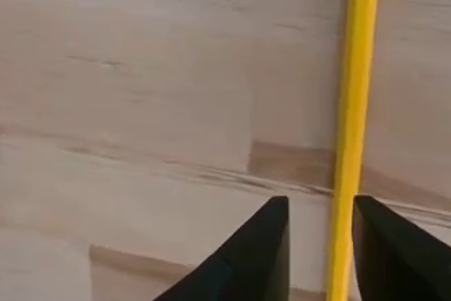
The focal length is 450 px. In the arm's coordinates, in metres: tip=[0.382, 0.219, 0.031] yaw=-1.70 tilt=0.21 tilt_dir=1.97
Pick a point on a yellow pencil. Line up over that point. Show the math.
Yellow pencil: pixel (360, 53)
Spot straight below the gripper: (337, 153)
Gap right in the picture ~ 0.005 m
Gap up in the picture ~ 0.031 m
Picture right, in the arm's axes = (cos(yaw), sin(yaw)) = (cos(-1.70), sin(-1.70)) = (-0.129, -0.992)
Picture up, in the arm's axes = (-sin(yaw), cos(yaw)) = (0.992, -0.129)
Move = gap right * picture right + gap up * picture up = 0.005 * (-0.129, -0.992) + 0.031 * (0.992, -0.129) = (0.030, -0.009) m
New position = tip + move = (0.382, 0.219) + (0.030, -0.009) = (0.412, 0.210) m
Length of the move = sqrt(0.030**2 + (-0.009)**2) = 0.031 m
Lined up already (within 0.02 m)? 0.031 >= 0.02, so no
